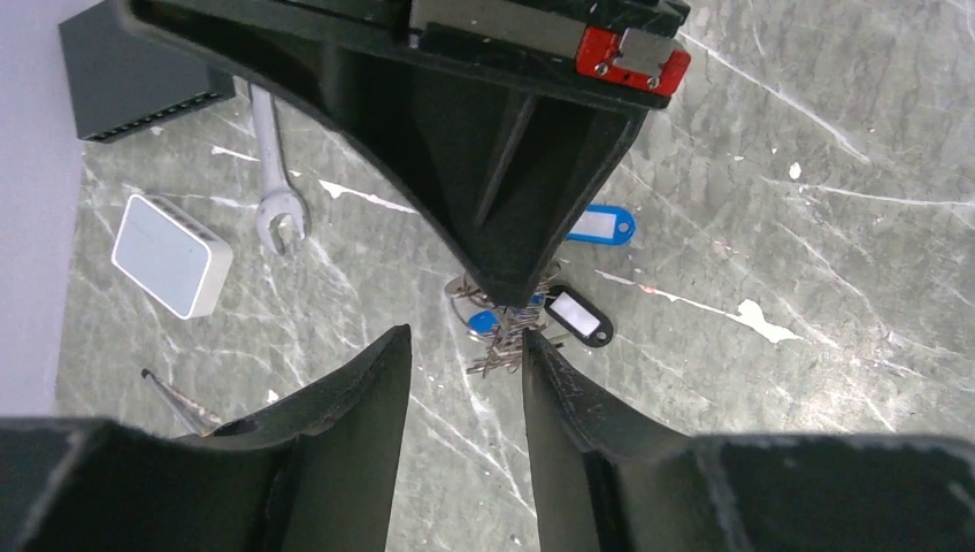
### Which side edge of the image, right or left, would the white box located at [174, 258] reach if pushed sideways along the longest route out?
1: right 2: left
1

### With pixel x increasing to the right, is the image centre's x minus the white box located at [174, 258]'s x-coordinate positive or negative?
1: negative 2: positive
2

